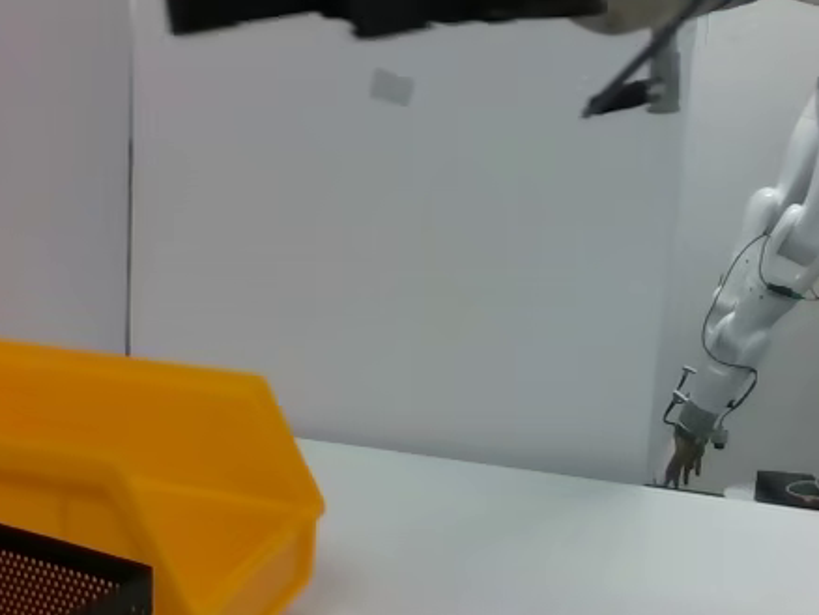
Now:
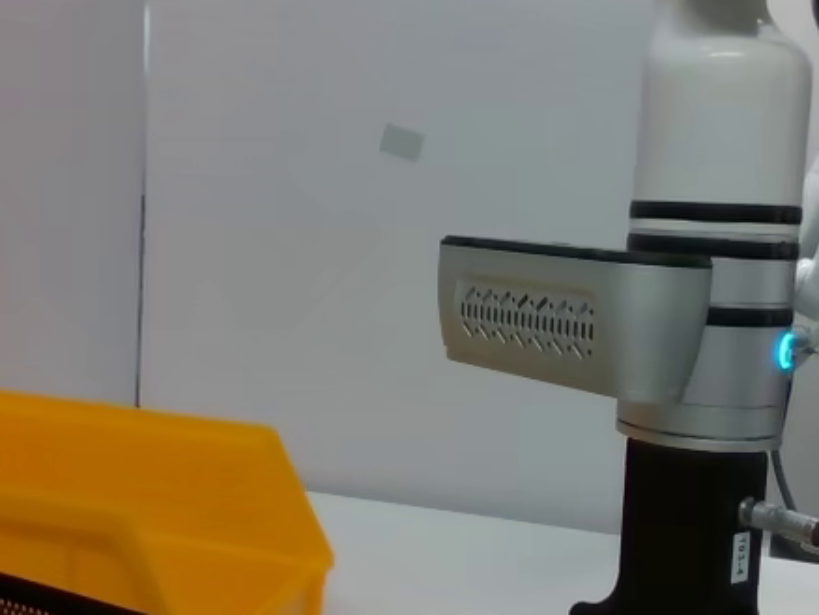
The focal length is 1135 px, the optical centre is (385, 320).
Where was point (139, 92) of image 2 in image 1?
[125, 36]
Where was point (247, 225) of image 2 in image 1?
[236, 172]
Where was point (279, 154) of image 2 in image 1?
[268, 100]
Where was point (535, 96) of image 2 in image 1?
[527, 41]
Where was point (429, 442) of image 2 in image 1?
[419, 389]
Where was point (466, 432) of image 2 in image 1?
[456, 380]
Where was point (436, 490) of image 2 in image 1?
[426, 437]
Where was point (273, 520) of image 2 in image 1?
[265, 468]
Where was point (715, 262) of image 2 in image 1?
moved
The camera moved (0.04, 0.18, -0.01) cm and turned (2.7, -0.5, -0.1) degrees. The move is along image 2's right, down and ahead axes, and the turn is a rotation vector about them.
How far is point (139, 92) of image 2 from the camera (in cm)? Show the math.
Same point in image 1: (125, 36)
Lens distortion: small
Corrected for the turn = (125, 36) rotated by (-2.7, 0.5, 0.1) degrees = (139, 92)
Shift in x = 139 - 139 = 0 px, too small to triangulate
Depth by eye ≈ 85.0 cm
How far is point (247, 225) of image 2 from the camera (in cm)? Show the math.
Same point in image 1: (236, 172)
Lens distortion: small
Corrected for the turn = (236, 172) rotated by (-2.7, 0.5, 0.1) degrees = (247, 226)
Shift in y = 226 - 225 = 1 px, too small to triangulate
Depth by eye ≈ 85.2 cm
